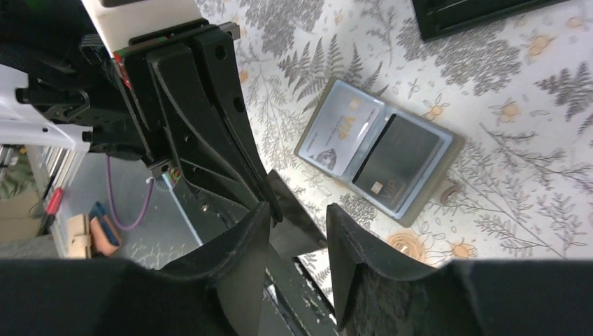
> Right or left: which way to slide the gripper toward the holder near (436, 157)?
right
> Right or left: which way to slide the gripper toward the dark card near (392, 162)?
right
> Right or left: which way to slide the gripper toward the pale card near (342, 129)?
right
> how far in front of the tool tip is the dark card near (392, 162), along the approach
12.2 centimeters
